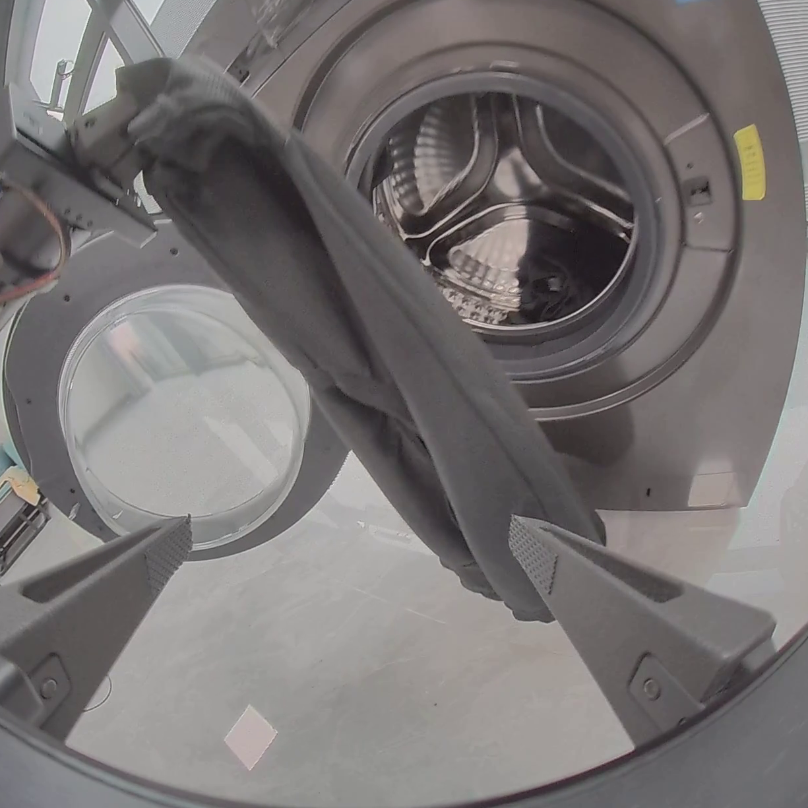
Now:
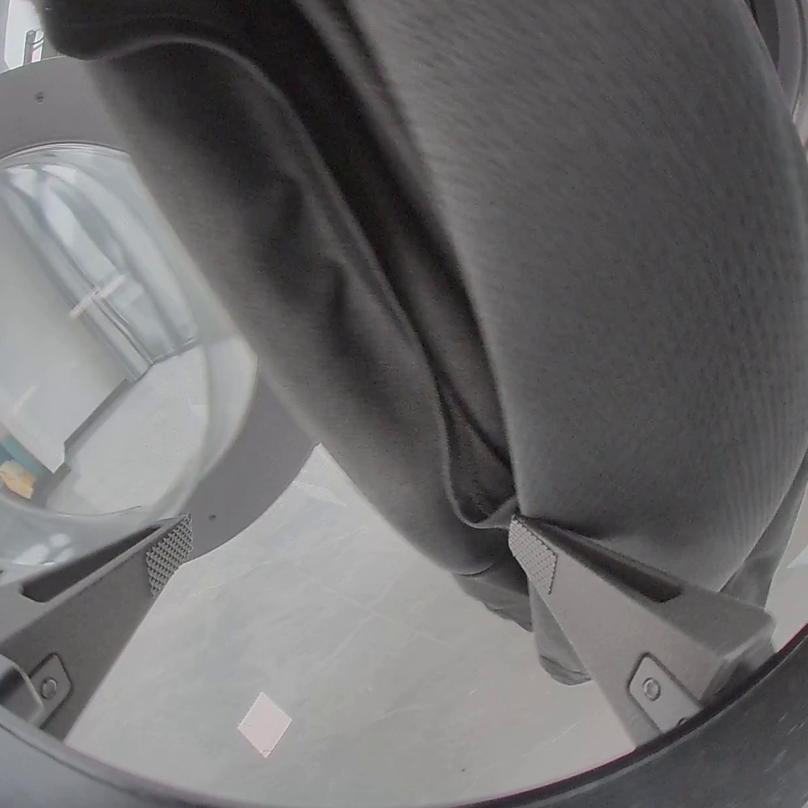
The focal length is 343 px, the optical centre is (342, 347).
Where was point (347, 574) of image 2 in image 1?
[351, 568]
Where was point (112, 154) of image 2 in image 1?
[229, 297]
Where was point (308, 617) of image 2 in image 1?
[320, 601]
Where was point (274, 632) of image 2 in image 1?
[292, 614]
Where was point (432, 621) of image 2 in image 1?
[413, 599]
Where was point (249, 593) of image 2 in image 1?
[271, 586]
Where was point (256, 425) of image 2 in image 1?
[306, 459]
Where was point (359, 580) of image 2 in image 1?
[360, 572]
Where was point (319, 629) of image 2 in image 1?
[329, 609]
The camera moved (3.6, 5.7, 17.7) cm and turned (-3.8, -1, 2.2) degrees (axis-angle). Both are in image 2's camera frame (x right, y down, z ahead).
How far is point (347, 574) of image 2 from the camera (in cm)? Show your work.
Same point in image 1: (351, 568)
Lens distortion: too large to triangulate
Depth ≈ 44.4 cm
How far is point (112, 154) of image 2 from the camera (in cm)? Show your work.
Same point in image 1: (229, 297)
Lens distortion: too large to triangulate
Depth ≈ 18.6 cm
